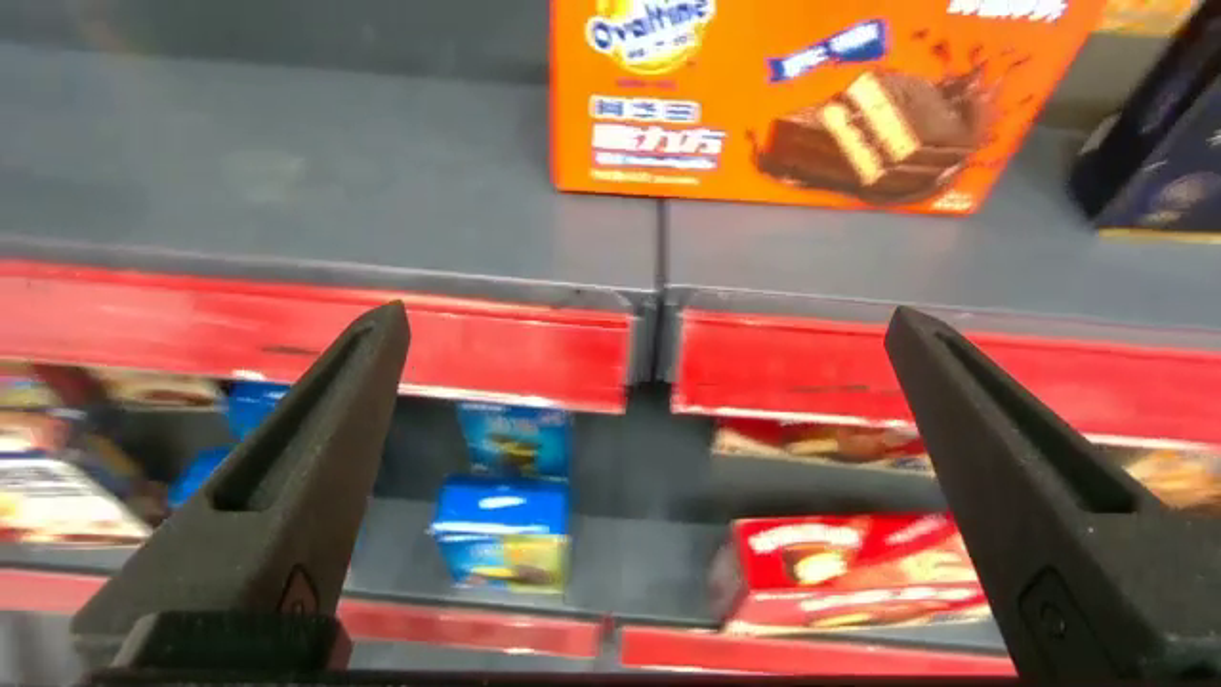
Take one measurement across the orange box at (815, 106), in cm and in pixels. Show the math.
True size ≈ 17.9 cm
Edge pixels: (552, 106), (1038, 106)
Size in pixels = 1038 - 552 = 486 px
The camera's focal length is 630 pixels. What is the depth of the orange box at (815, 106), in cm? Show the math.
Distance from the camera = focal length · true size / size in pixels = 630 · 17.9 / 486 = 23.2 cm
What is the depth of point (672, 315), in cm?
23.6
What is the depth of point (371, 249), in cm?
24.1
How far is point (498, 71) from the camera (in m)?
0.33
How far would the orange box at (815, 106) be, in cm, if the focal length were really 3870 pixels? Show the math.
Distance from the camera = focal length · true size / size in pixels = 3870 · 17.9 / 486 = 142.5 cm
